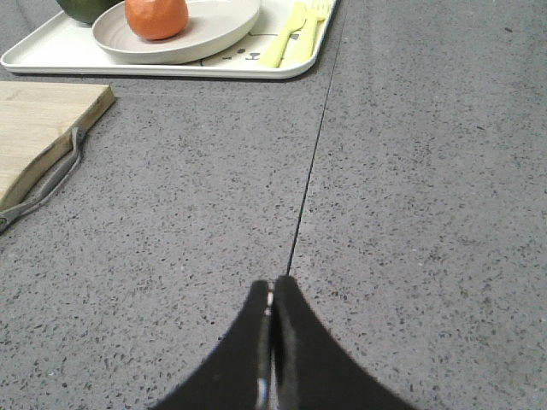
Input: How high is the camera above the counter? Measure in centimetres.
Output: about 21.3 cm
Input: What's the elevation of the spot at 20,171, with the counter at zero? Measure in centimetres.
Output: about 1.6 cm
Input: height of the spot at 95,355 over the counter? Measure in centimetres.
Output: about 0.0 cm
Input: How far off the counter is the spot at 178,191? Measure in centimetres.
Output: about 0.0 cm
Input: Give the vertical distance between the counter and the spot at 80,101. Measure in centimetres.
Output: about 1.6 cm
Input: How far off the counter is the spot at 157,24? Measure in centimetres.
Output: about 3.1 cm
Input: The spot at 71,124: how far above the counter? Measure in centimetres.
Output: about 1.6 cm
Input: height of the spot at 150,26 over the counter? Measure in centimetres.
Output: about 3.0 cm
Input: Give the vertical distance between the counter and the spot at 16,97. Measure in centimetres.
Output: about 1.5 cm
